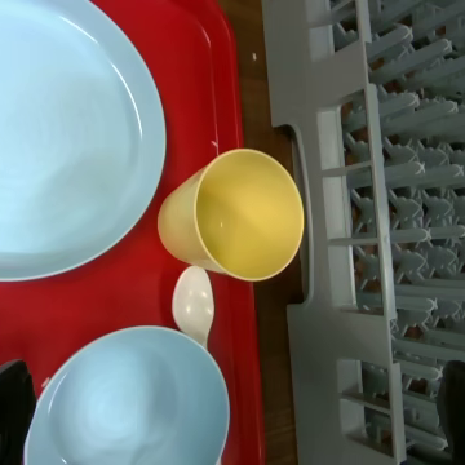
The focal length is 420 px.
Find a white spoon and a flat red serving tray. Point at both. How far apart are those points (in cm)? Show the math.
White spoon: at (191, 300), depth ~ 29.9 cm
Flat red serving tray: at (200, 65), depth ~ 32.3 cm
Gap across the image ~ 17.8 cm
Depth gap = 32.3 - 29.9 = 2.4 cm
Straight-line distance = sqrt(gap across the image**2 + depth gap**2) = sqrt(17.8**2 + 2.4**2) = 18.0 cm
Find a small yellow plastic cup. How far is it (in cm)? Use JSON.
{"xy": [233, 212], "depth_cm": 30.4}
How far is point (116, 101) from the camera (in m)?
0.283
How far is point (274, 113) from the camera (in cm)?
35.4
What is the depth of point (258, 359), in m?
0.323
